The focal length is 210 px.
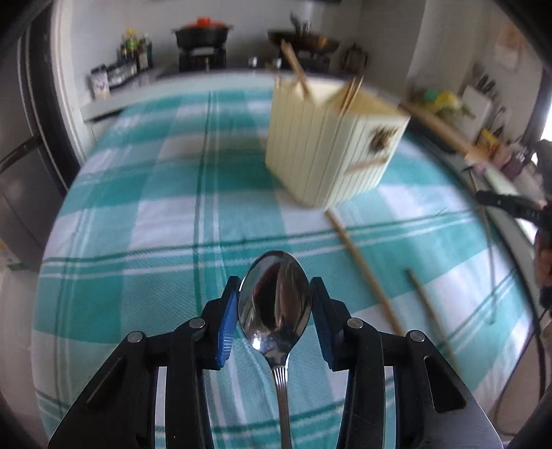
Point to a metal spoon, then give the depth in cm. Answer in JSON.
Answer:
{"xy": [275, 296], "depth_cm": 10.1}

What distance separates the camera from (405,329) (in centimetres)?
17.4

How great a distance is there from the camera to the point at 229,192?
26.5 cm

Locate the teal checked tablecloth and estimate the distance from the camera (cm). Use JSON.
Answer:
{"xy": [165, 193], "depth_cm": 25.2}

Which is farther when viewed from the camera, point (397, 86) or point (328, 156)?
point (397, 86)

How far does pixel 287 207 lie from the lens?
26.1cm

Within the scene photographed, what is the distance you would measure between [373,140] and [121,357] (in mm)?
268

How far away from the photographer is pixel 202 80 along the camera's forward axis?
475 millimetres

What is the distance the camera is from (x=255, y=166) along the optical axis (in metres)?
0.306

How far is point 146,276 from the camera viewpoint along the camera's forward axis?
0.182 m

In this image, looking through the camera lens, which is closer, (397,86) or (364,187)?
(364,187)

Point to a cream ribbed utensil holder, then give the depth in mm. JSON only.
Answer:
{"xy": [327, 149], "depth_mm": 197}

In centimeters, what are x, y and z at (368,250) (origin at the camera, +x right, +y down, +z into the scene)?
(11.1, 2.5, 23.5)

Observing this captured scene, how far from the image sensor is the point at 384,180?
332mm

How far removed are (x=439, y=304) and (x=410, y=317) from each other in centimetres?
6.0

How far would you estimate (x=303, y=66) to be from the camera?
0.674m

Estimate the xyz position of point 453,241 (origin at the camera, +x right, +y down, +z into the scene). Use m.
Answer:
(0.304, 0.021, 0.266)

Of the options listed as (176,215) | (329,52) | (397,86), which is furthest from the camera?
(397,86)

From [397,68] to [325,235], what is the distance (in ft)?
3.358

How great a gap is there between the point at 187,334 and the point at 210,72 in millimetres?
723

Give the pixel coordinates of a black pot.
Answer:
(202, 32)
